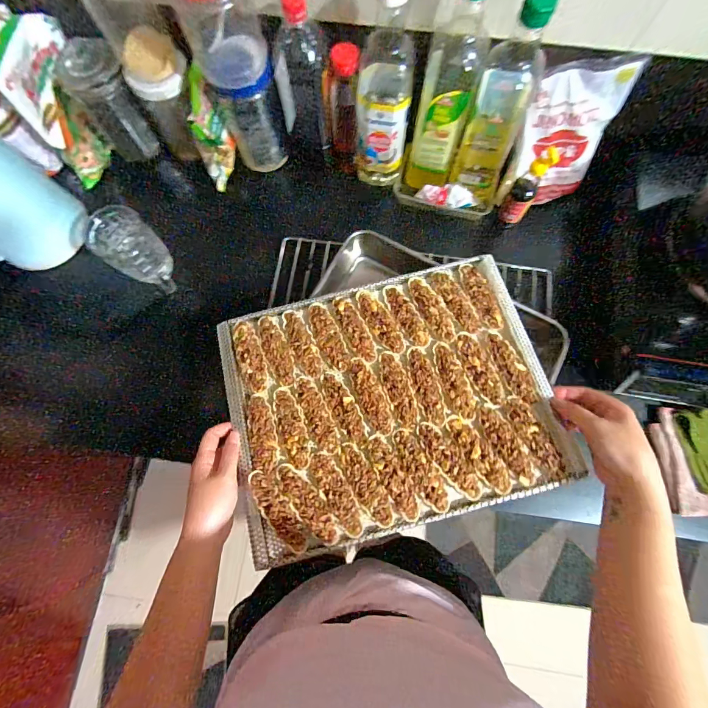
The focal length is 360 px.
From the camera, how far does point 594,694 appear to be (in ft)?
1.108

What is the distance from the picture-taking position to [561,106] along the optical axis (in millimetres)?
526

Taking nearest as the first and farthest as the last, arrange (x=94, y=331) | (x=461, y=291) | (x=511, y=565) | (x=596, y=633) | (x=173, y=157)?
(x=596, y=633)
(x=461, y=291)
(x=173, y=157)
(x=94, y=331)
(x=511, y=565)

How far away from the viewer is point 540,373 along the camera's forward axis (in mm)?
455

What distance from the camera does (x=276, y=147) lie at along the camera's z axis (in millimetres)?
630

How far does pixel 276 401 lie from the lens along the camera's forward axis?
0.460 metres

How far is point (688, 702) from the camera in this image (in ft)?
0.985

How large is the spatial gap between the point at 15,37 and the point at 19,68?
0.036 m

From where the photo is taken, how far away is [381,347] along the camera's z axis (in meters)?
0.482

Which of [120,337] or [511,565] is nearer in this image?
[120,337]

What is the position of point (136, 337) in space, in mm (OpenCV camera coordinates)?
(-496, -37, 819)

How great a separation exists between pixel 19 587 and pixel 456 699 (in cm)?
118.0

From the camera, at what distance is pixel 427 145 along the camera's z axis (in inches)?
22.28

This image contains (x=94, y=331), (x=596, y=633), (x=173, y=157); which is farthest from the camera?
(x=94, y=331)

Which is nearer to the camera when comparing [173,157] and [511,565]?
[173,157]

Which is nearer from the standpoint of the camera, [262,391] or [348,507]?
[348,507]

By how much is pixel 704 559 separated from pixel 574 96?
5.385ft

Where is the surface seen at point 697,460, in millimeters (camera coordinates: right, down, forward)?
(504, 156, 529)

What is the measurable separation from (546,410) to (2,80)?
0.815 m

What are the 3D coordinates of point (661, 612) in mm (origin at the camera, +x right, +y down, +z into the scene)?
(281, 236, 329)

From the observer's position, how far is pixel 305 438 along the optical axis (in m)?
0.444

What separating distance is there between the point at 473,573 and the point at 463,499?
1096 mm

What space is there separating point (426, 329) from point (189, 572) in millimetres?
385
